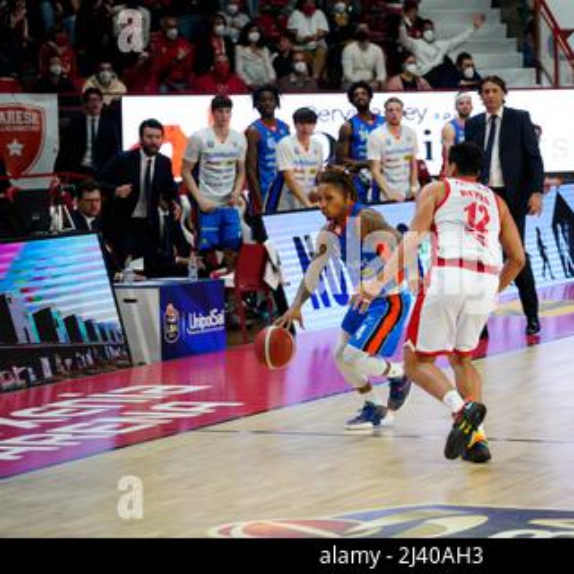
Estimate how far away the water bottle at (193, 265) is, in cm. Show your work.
Endpoints: (193, 251), (193, 279)
Physical span ≈ 27.7 cm
Apparent span = 279 - 251 = 28 px
Focal length ≈ 1740 px
Distance from the camera = focal length × physical span / apparent span = 1740 × 27.7 / 28 = 1721.4 cm
